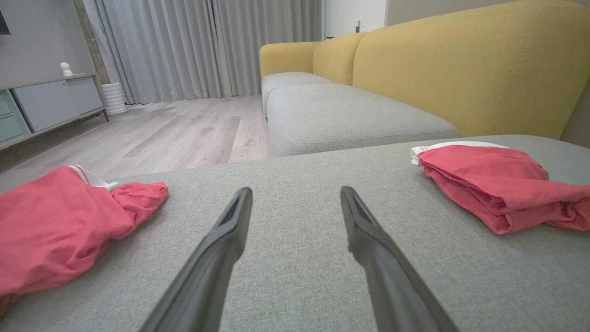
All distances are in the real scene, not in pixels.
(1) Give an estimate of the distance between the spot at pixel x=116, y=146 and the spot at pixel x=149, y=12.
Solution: 2.38 meters
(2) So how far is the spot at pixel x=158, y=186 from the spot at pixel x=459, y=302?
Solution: 0.35 meters
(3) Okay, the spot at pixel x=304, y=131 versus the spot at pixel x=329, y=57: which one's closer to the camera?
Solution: the spot at pixel x=304, y=131
